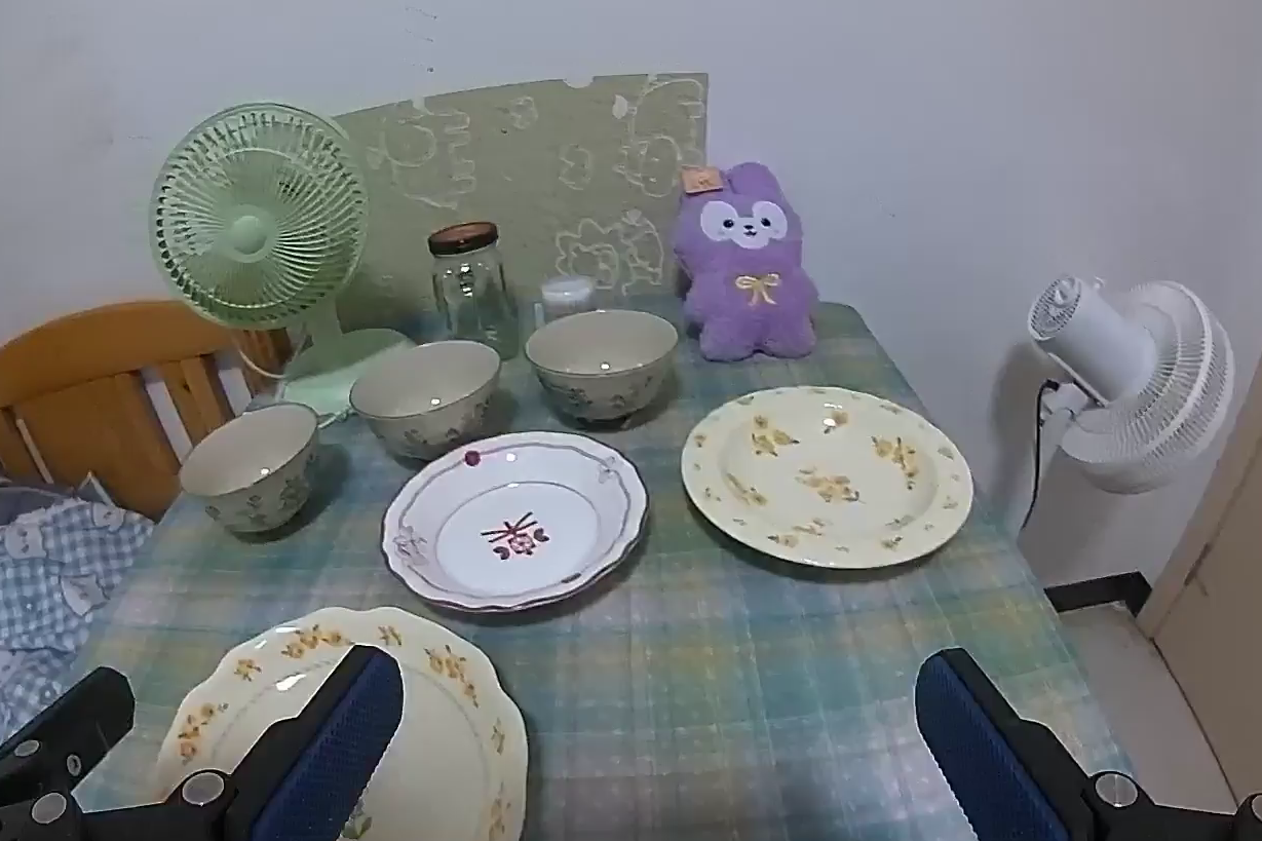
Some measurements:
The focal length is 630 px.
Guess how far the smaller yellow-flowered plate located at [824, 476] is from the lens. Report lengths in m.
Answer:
~0.465 meters.
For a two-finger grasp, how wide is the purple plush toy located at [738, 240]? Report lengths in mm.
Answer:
~118 millimeters.
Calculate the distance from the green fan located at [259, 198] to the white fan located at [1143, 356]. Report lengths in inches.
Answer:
~36.7 inches.
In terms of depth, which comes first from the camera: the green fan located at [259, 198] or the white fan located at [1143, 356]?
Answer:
The green fan.
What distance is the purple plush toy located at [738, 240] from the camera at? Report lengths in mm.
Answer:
~602 millimeters.
